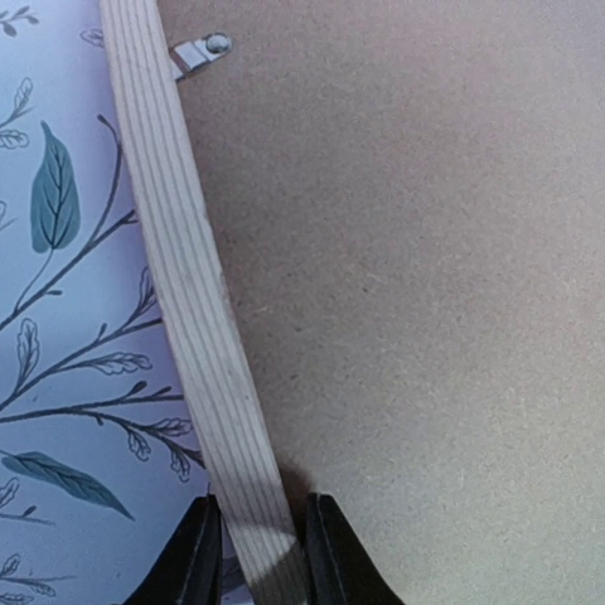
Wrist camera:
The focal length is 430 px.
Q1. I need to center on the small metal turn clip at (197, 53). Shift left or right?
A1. left

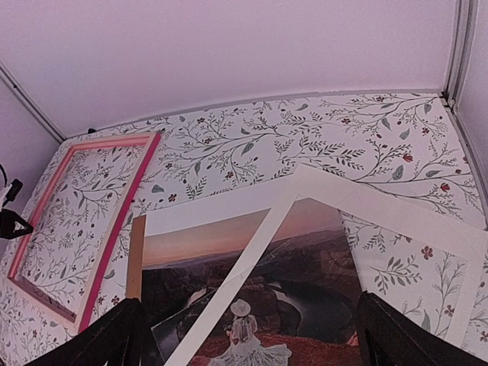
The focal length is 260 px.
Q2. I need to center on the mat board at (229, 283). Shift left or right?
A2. left

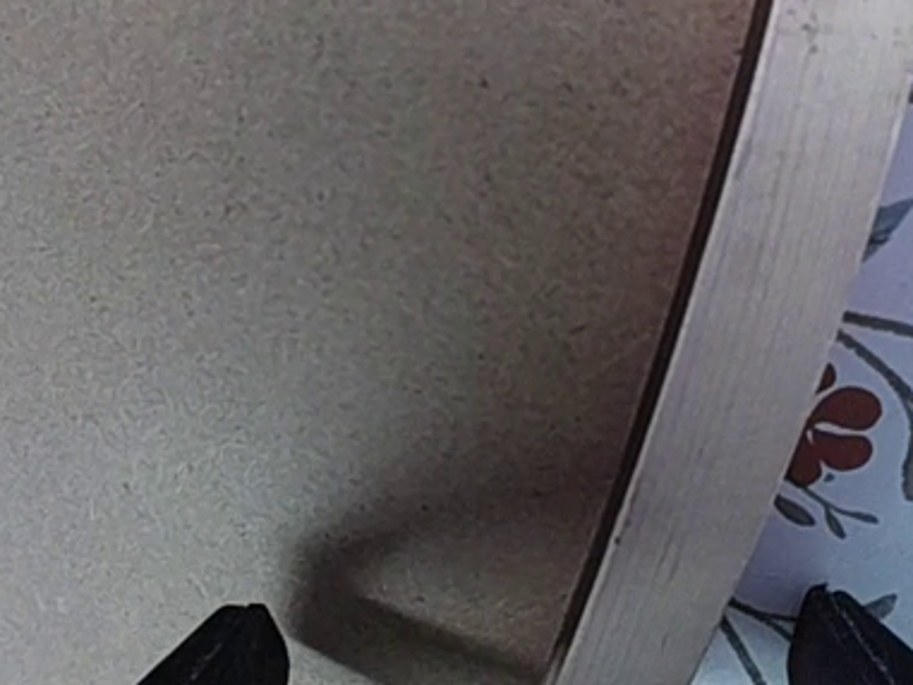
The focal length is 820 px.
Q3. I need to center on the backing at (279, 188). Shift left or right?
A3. left

